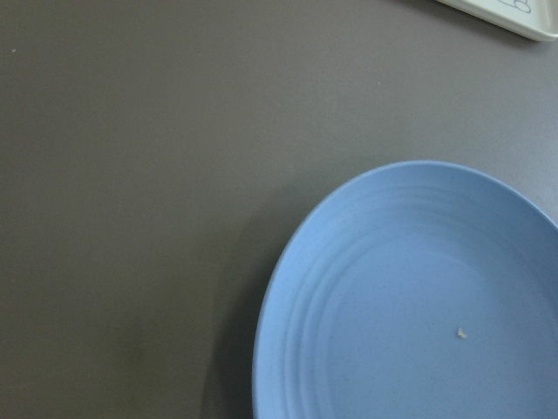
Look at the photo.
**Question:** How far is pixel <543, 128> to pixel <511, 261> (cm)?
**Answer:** 13.2cm

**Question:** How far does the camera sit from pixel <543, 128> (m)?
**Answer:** 0.318m

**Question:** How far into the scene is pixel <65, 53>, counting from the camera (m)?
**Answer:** 0.219m

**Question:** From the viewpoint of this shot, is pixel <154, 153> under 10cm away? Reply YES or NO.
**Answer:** NO

